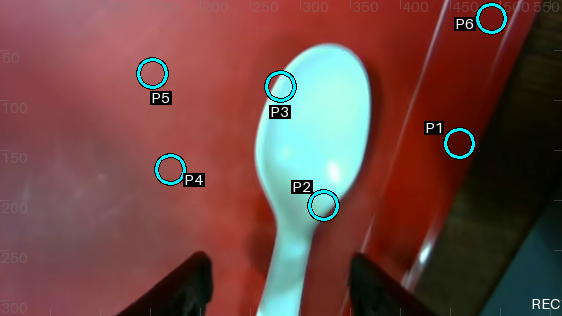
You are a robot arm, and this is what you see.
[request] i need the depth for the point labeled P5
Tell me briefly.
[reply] Close to 9.6 centimetres.
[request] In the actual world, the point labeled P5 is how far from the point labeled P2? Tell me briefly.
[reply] It comes to 6.9 centimetres.
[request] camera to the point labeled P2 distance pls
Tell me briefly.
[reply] Estimated at 9.6 centimetres.
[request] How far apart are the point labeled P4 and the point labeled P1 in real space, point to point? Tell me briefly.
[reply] It's about 9.5 centimetres.
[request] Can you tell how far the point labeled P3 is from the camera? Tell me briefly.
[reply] Around 8.6 centimetres.
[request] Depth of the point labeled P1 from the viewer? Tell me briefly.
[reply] Depth: 8.8 centimetres.
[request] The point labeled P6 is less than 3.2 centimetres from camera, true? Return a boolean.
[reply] False
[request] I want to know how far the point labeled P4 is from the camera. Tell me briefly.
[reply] It's 10.8 centimetres away.
